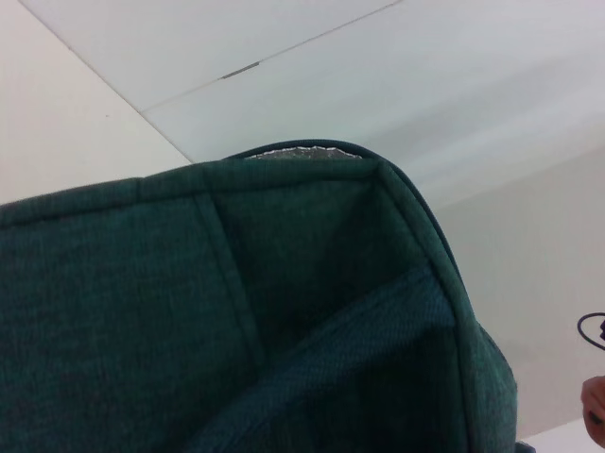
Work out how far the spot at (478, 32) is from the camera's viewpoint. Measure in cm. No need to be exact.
70 centimetres.

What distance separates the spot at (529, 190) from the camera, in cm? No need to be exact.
156 centimetres.

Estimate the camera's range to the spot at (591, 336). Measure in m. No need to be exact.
1.51 metres.

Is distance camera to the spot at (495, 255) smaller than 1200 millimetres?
No.

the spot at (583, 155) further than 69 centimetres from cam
Yes.

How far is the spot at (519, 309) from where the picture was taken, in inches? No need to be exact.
61 inches.

